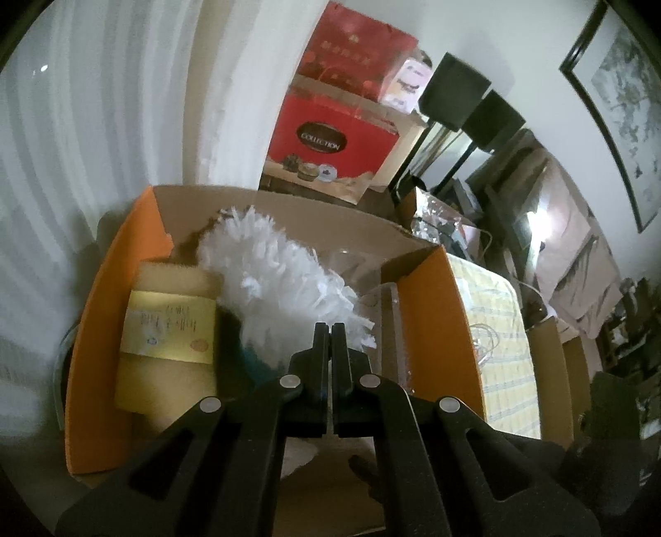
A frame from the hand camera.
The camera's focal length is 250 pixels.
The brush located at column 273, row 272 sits 0.17 m from the camera.
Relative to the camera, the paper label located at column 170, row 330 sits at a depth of 0.15 m.
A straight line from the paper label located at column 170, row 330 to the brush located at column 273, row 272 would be 0.09 m long.
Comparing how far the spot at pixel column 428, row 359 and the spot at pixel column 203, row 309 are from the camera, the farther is the spot at pixel column 428, row 359.
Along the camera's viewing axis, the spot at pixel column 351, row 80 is 0.48 m out.
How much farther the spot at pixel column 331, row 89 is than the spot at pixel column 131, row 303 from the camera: 0.35 m.
